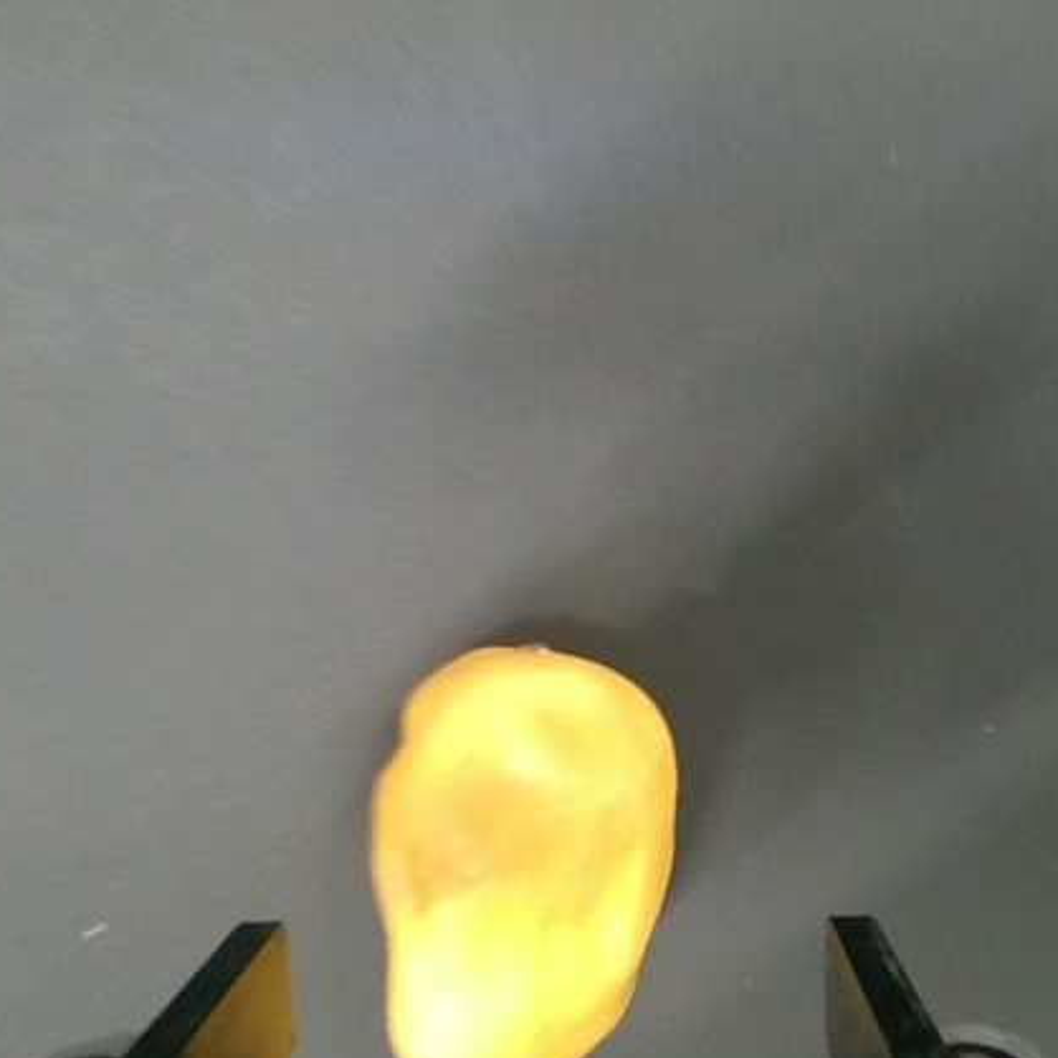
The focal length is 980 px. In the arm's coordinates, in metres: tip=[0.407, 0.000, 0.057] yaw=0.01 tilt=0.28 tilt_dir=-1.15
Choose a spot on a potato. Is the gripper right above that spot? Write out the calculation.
Potato: at (530, 869)
Going straight down, the gripper lands at: (555, 923)
Error right in the image ≈ -0.004 m
Error up in the image ≈ 0.011 m
Image right, in the arm's axes = (cos(yaw), sin(yaw)) = (cos(0.01), sin(0.01)) = (1.000, 0.010)
Image up, in the arm's axes = (-sin(yaw), cos(yaw)) = (-0.010, 1.000)
Move = error right × image right + error up × image up = -0.004 × (1.000, 0.010) + 0.011 × (-0.010, 1.000) = (-0.004, 0.011) m
Target = tip + move = (0.407, 0.000) + (-0.004, 0.011) = (0.403, 0.011) m
Distance to move = √((-0.004)² + 0.011²) = 0.012 m
Lined up (within 0.02 m)? 0.012 < 0.02, so yes
